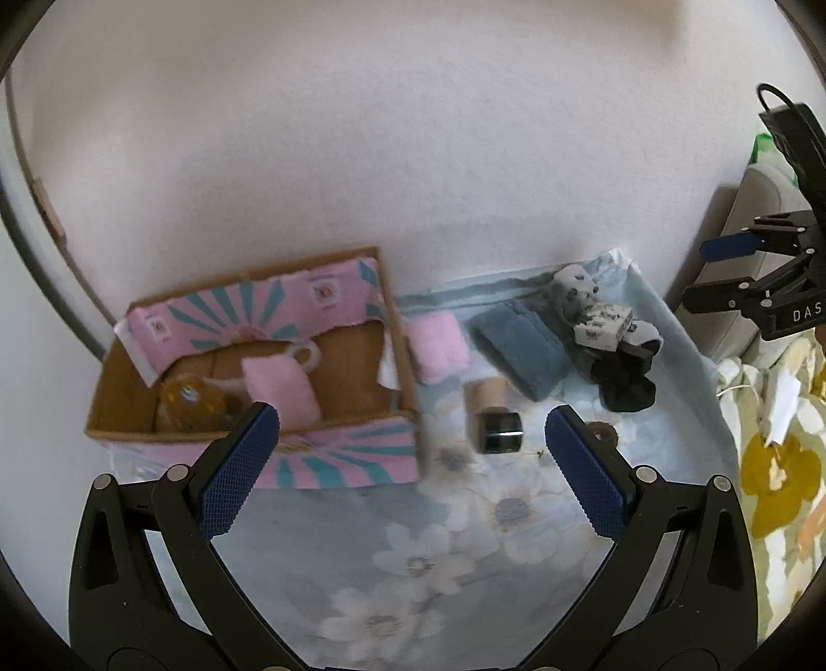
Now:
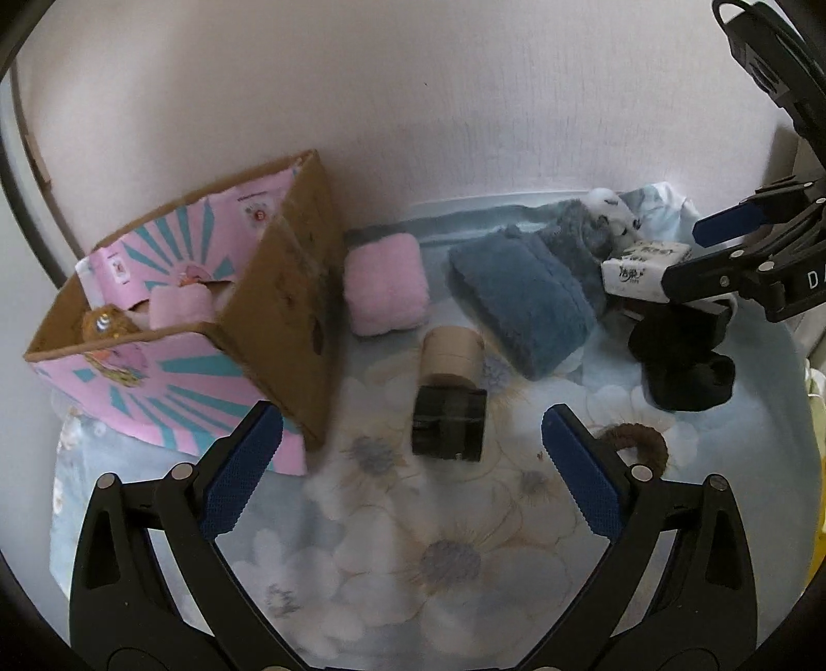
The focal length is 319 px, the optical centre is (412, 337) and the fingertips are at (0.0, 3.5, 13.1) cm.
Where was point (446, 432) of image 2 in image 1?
[503, 442]
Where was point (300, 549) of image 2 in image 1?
[425, 528]
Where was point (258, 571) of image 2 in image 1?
[395, 551]
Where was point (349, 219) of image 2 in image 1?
[392, 290]
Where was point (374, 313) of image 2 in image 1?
[435, 368]
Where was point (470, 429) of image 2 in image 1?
[515, 439]
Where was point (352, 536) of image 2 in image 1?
[454, 509]
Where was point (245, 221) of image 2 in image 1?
[312, 296]
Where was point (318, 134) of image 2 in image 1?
[376, 231]
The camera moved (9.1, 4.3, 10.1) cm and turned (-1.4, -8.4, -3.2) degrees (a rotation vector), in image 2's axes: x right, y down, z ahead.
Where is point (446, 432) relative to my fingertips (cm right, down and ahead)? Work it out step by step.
Same point in image 1: (503, 442)
Lens distortion: too large to triangulate
Depth ~ 14.2 cm
Right of the camera ~ 1.6 cm
Down from the camera ~ 4.4 cm
From the fingertips = (right, down, depth) - fingertips = (1.6, 4.4, 14.2) - (0.0, 3.5, 13.1) = (1.6, 0.9, 1.1) cm
Between the fingers? maybe
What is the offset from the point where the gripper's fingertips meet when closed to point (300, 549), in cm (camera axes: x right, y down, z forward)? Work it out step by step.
Same point in image 1: (425, 528)
Lens distortion: too large to triangulate
Depth ~ 12.9 cm
Right of the camera ~ -5.7 cm
Down from the camera ~ 10.8 cm
From the fingertips = (right, down, depth) - fingertips = (-5.7, 10.8, 12.9) - (0.0, 3.5, 13.1) = (-5.7, 7.3, -0.2) cm
Between the fingers? no
